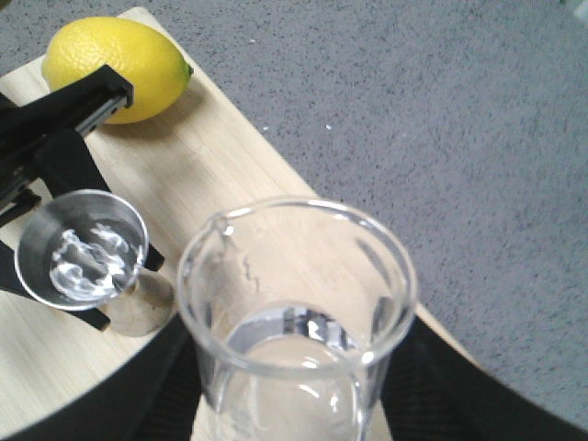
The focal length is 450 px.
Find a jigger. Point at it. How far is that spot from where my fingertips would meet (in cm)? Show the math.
Where the fingertips would meet: at (300, 333), depth ≈ 11.7 cm
Jigger: at (84, 253), depth ≈ 17.9 cm
Forward = object depth − fingertip depth = 17.9 − 11.7 = 6.2 cm
Right of the fingertips ≈ -8.5 cm
Down from the fingertips ≈ -1.5 cm
Straight-line distance = √(forward² + right² + down²) = √(6.2² + (-8.5)² + (-1.5)²) = 10.6 cm
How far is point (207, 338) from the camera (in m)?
0.095
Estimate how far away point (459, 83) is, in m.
0.385
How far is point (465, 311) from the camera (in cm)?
31.2
